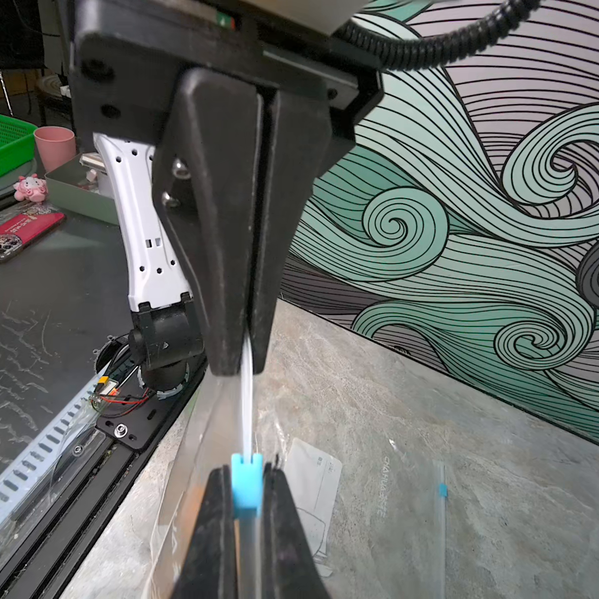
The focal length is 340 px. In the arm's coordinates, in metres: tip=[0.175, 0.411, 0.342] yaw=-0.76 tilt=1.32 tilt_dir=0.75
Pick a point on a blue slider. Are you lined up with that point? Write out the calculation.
Blue slider: at (245, 484)
Where the gripper would land if lowered vertically: (256, 488)
Gap right in the image ≈ -0.005 m
Gap up in the image ≈ -0.002 m
Image right, in the arm's axes = (cos(yaw), sin(yaw)) = (cos(-0.76), sin(-0.76)) = (0.725, -0.689)
Image up, in the arm's axes = (-sin(yaw), cos(yaw)) = (0.689, 0.725)
Move = gap right × image right + gap up × image up = -0.005 × (0.725, -0.689) + (-0.002) × (0.689, 0.725) = (-0.005, 0.002) m
Target = tip + move = (0.175, 0.411) + (-0.005, 0.002) = (0.170, 0.413) m
Length of the move = √((-0.005)² + 0.002²) = 0.005 m
Lined up (within 0.02 m)? 0.005 < 0.02, so yes
